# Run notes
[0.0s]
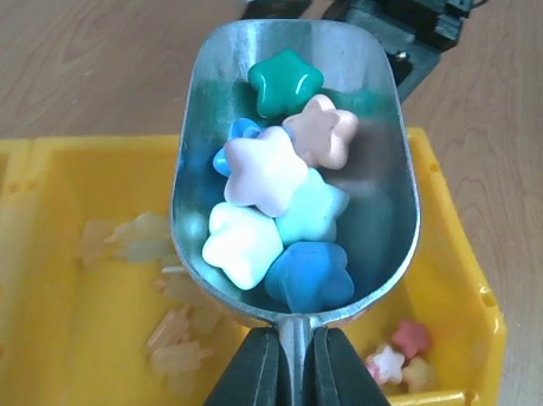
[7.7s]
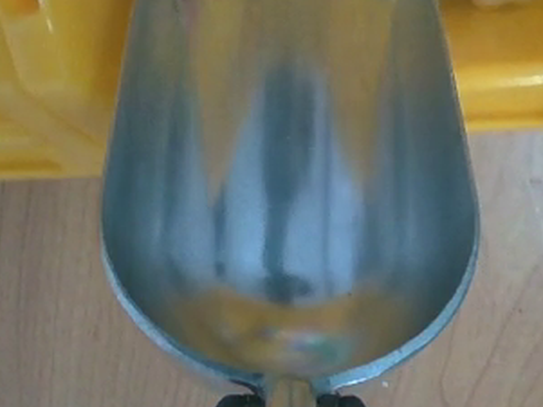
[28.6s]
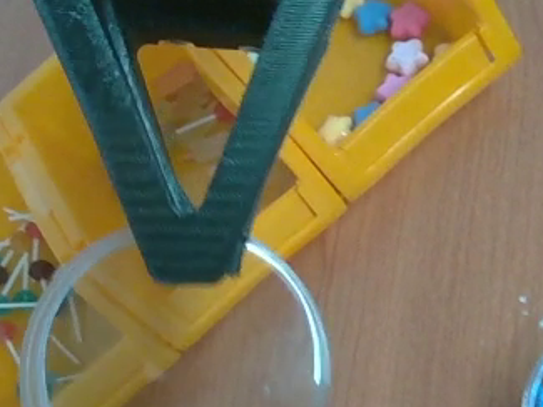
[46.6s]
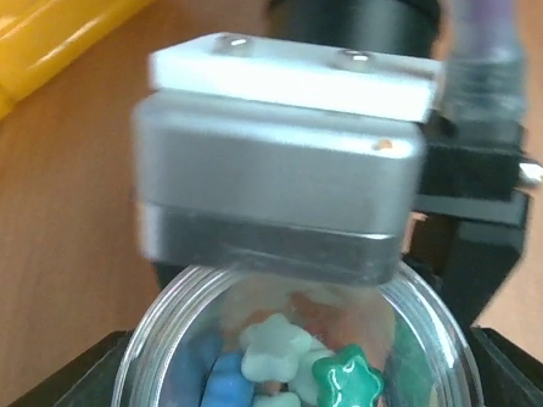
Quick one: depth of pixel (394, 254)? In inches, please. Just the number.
2.7
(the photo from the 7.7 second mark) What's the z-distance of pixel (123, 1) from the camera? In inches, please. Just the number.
5.9
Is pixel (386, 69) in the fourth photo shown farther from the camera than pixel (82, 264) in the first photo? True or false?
False
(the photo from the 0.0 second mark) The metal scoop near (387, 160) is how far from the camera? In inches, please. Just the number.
4.8
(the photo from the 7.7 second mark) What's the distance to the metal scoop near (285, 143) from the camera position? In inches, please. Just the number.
4.3
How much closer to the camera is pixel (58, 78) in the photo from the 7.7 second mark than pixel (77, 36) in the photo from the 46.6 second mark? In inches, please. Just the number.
4.4
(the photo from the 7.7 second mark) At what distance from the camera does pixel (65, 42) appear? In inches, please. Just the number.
4.7
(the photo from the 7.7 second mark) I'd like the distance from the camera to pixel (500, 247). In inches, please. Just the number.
8.7
